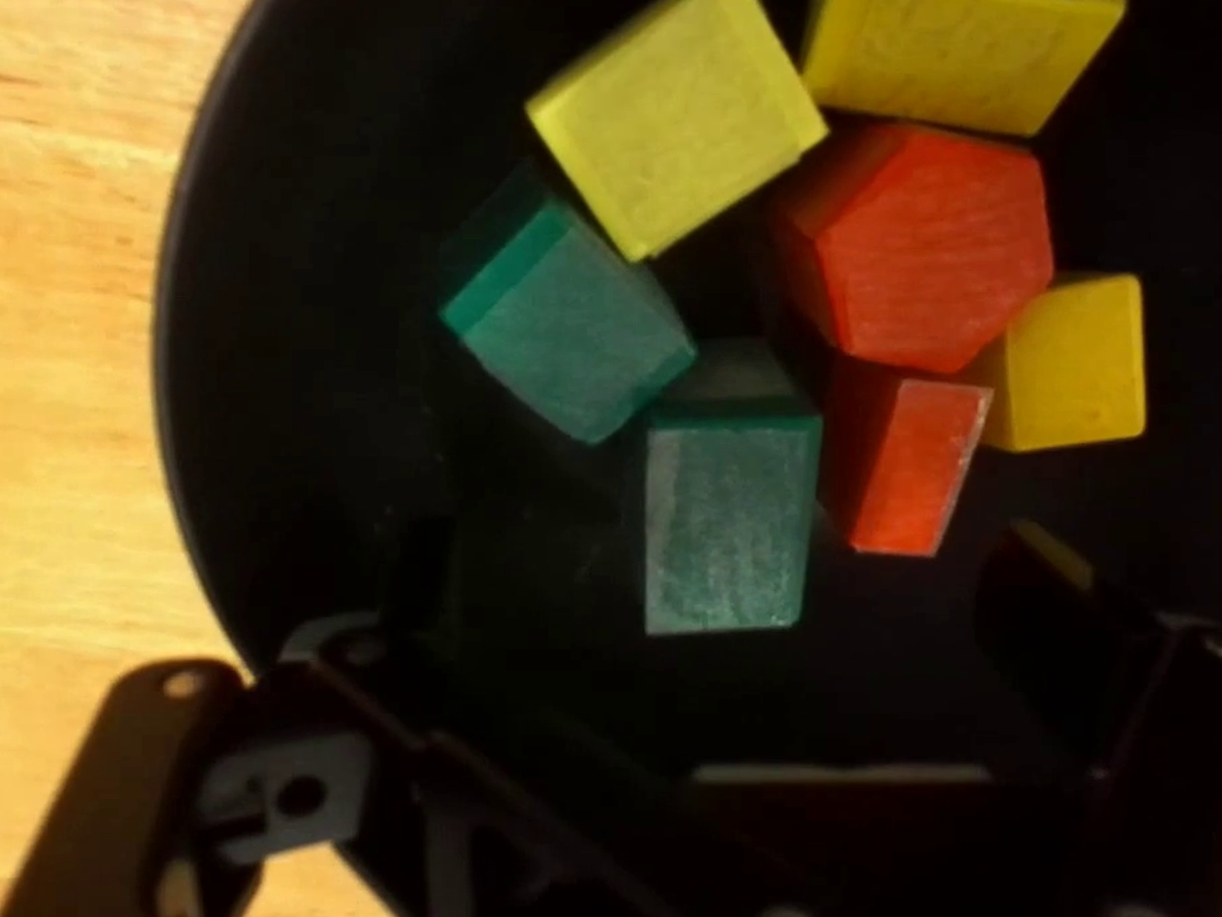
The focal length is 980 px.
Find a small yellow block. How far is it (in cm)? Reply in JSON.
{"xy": [1068, 362], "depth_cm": 15.9}
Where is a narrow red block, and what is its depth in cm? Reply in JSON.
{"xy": [916, 469], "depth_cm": 16.0}
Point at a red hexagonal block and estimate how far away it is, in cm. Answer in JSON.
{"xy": [930, 245], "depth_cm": 14.6}
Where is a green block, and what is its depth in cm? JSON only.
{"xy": [730, 526], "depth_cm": 15.6}
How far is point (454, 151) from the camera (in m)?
0.16
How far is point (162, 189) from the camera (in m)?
0.17
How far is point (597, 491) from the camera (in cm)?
19.4
